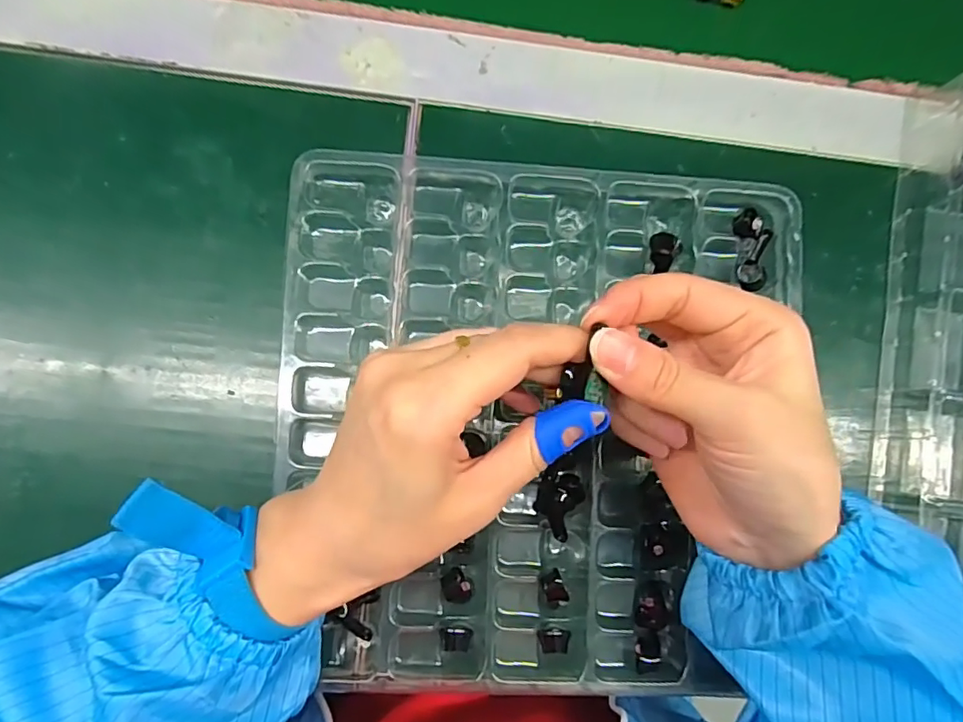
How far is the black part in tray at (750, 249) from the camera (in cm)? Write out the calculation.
Edges: (750, 207), (755, 292)
Physical span: about 4.4 cm
Apparent span = sqrt((755 - 750)^2 + (292 - 207)^2) = 85 px
Focal length: about 550 px
Depth = focal length * physical span / apparent span = 550 * 4.4 / 85 = 28.5 cm
